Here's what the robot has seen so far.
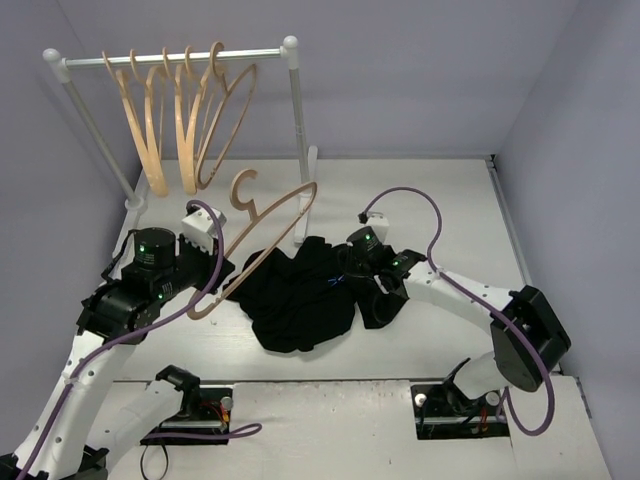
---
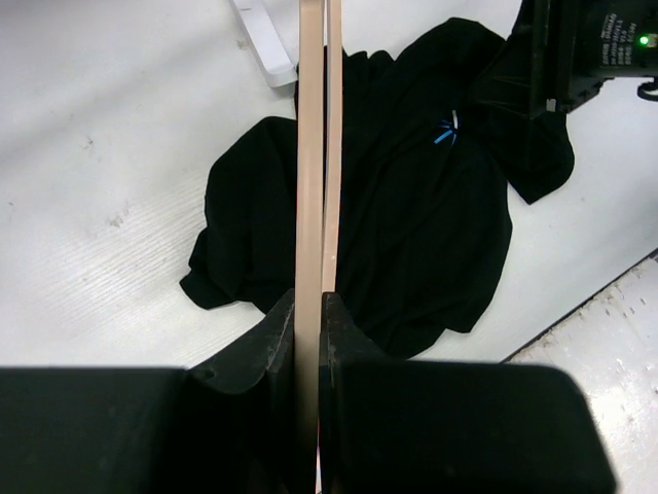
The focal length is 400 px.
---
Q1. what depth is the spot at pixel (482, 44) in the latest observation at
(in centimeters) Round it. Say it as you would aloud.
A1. Thirty-four centimetres

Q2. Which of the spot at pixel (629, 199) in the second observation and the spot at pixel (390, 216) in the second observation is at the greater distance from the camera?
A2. The spot at pixel (629, 199) in the second observation

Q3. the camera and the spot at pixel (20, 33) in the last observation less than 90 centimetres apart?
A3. Yes

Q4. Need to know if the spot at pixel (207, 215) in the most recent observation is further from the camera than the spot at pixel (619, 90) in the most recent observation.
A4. No

